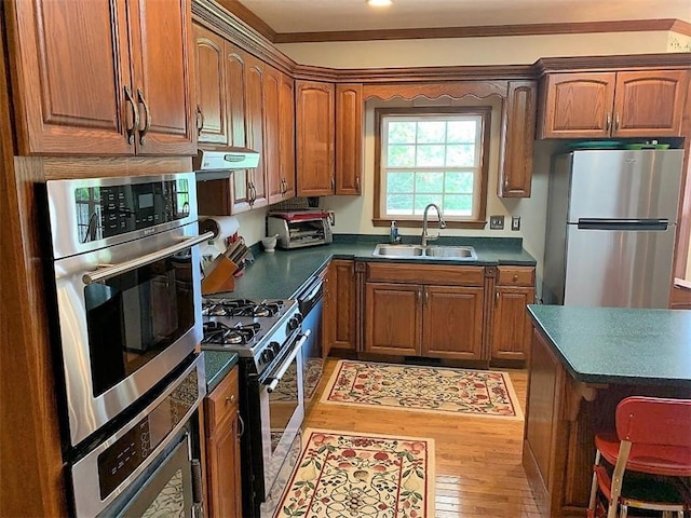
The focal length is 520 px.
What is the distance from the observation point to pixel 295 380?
2627mm

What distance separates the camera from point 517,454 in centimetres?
288

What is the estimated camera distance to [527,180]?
13.3 ft

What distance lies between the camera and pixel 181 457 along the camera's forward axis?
1.53 metres

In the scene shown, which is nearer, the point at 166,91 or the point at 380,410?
the point at 166,91

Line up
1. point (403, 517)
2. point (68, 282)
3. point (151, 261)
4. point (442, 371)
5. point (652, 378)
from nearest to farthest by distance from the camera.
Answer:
point (68, 282)
point (151, 261)
point (652, 378)
point (403, 517)
point (442, 371)

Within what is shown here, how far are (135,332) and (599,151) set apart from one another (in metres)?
3.43

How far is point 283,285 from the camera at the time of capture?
3016 millimetres

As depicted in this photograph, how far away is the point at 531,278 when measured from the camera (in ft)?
12.6

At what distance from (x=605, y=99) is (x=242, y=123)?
103 inches

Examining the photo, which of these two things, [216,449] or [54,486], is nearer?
[54,486]

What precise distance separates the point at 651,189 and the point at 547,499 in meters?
2.45

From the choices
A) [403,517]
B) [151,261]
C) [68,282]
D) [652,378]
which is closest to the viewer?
[68,282]

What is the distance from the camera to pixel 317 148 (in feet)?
13.5

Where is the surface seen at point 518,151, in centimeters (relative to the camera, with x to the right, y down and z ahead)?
(133, -82, 401)

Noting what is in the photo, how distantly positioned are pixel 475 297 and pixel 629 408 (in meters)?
2.26

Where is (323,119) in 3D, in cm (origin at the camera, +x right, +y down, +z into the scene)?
(-17, -110, 412)

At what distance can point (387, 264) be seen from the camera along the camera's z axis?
3982 mm

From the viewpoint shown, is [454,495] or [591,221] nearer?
[454,495]

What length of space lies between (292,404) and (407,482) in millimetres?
703

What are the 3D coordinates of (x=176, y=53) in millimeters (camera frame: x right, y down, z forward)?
(-465, -566, 1438)

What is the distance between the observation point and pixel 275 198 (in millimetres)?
3600

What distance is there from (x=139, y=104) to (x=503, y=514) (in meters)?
2.26
